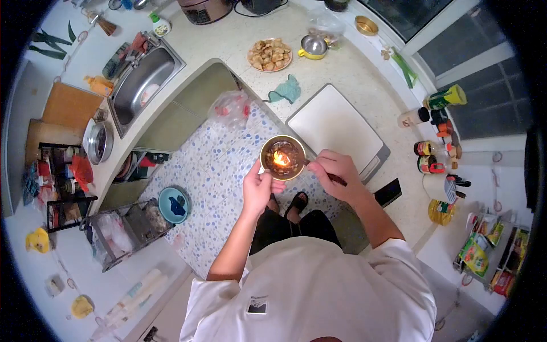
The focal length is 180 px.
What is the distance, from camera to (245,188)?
42.4 centimetres

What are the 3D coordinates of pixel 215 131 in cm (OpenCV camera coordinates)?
(-47.4, -31.5, 149.9)

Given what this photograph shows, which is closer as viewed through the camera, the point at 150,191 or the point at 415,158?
the point at 415,158

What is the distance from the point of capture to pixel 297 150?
473 mm

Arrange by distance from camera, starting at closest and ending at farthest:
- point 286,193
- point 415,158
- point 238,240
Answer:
point 238,240
point 415,158
point 286,193

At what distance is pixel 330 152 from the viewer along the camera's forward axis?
1.074 feet

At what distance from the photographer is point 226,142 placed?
4.857 ft

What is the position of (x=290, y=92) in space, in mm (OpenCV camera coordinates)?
(90, -305, 668)

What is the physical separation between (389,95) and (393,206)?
540 millimetres

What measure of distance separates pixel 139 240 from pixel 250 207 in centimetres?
134.9

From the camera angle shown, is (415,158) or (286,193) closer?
(415,158)

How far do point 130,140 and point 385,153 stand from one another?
1284 mm

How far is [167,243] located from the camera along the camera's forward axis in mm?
1417

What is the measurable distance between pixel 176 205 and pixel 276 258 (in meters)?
1.371

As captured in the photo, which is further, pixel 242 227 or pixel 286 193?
pixel 286 193

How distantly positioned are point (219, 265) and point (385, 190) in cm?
75.9

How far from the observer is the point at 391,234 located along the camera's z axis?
0.317m

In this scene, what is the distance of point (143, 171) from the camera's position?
53.46 inches

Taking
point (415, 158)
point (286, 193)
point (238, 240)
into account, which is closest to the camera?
point (238, 240)

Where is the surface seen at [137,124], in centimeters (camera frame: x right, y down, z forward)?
(-68.8, -22.6, 71.6)

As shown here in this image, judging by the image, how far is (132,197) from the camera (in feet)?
4.266

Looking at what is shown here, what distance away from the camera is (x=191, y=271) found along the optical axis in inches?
55.91

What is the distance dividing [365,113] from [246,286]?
0.793 metres
